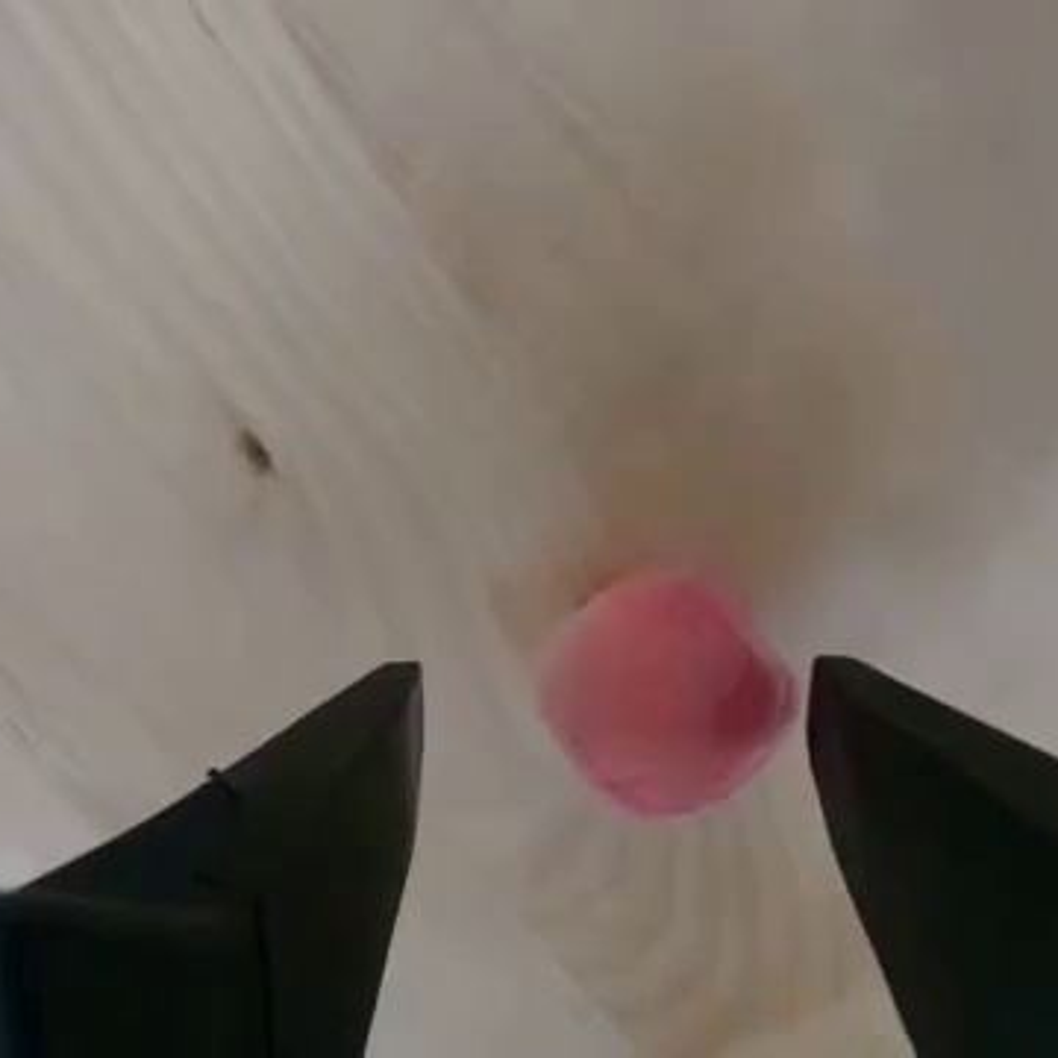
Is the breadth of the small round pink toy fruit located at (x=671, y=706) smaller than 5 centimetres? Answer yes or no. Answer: yes
